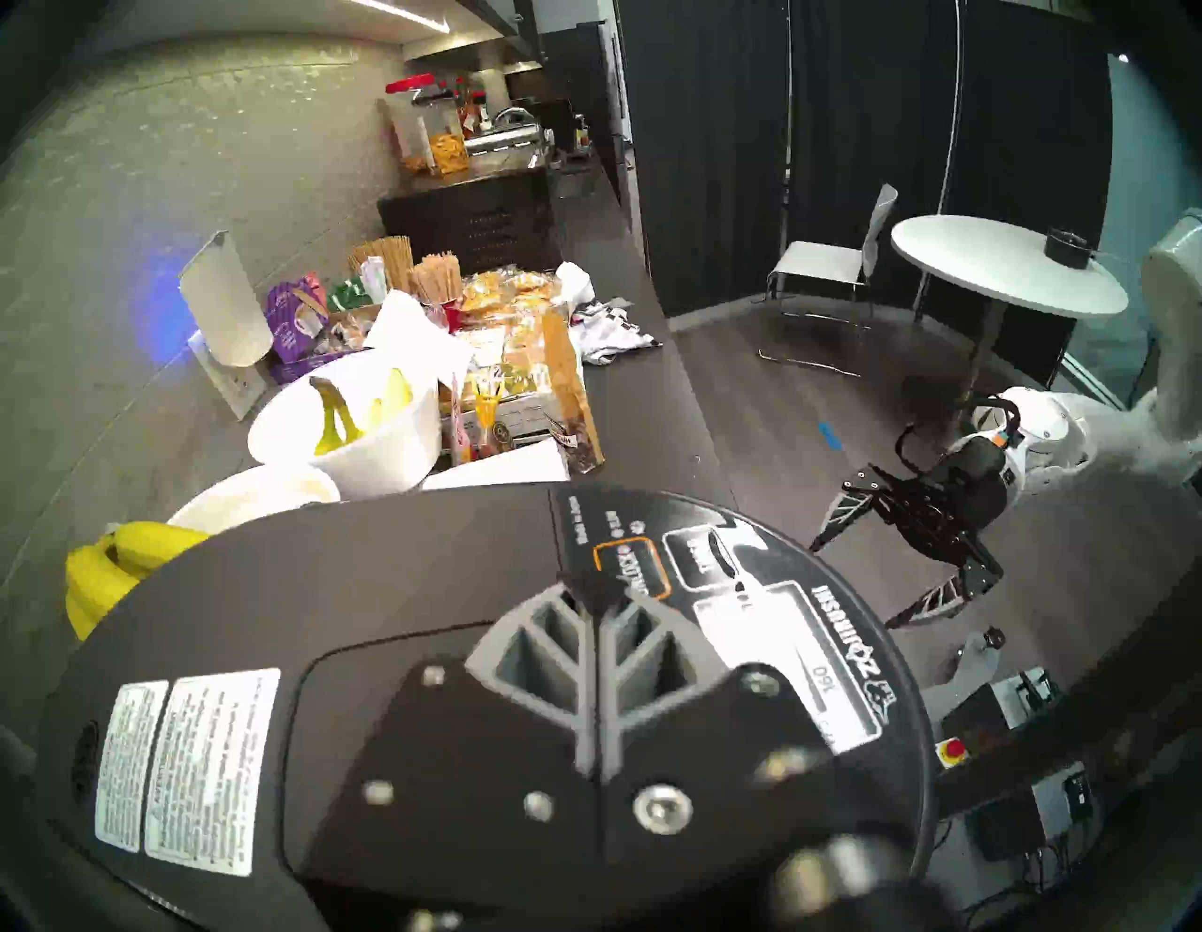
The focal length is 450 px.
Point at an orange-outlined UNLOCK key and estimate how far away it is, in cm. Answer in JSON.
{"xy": [632, 558], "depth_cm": 13.0}
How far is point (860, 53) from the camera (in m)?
1.96
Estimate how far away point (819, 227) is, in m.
2.71
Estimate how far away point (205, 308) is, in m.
0.42
